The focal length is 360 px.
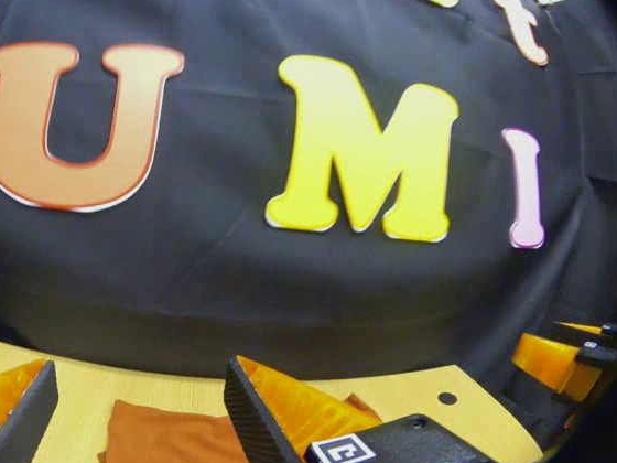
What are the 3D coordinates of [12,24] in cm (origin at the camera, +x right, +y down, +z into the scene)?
(-42.4, -39.7, 32.3)

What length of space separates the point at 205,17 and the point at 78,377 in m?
0.693

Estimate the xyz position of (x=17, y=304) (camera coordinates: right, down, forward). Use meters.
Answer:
(-0.432, 0.141, 0.394)

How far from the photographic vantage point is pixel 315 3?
49.1 centimetres

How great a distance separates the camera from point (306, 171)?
1.634 ft

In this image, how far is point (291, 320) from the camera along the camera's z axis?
531 mm

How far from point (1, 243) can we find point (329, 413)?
0.504 m

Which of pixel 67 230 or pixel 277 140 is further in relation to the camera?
pixel 277 140

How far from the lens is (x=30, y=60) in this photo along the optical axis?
13.54 inches

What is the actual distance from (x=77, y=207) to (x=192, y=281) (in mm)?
198

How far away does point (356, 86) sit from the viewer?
51.8 centimetres

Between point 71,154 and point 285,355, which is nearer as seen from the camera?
point 71,154

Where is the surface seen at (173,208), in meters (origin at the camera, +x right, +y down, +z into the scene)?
(-0.178, -0.034, 0.442)

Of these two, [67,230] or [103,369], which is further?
[103,369]

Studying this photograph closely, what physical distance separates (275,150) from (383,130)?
185 millimetres

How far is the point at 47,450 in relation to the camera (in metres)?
0.264

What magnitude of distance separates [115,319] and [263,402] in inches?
17.33

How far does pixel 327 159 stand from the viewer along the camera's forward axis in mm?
507

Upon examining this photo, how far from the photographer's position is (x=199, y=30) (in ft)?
1.439

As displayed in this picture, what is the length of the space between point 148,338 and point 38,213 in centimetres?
27.3

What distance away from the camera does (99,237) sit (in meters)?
0.409
